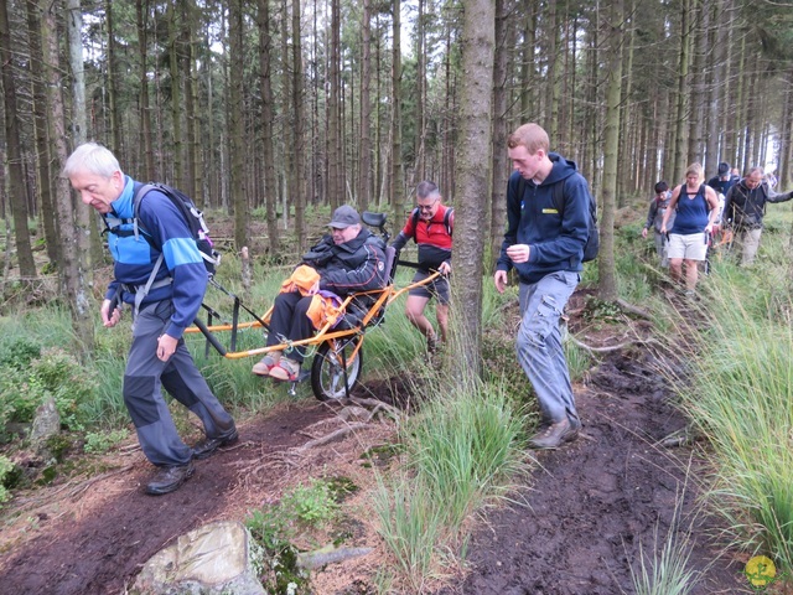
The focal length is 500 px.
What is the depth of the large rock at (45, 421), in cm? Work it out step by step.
Opposite edges: (47, 393), (39, 442)
Physical size ≈ 41.7 cm
Apparent size = √((47 − 39)² + (442 − 393)²) = 50 px
Distance from the camera = focal length × physical size / apparent size = 500 × 41.7 / 50 = 417.0 cm
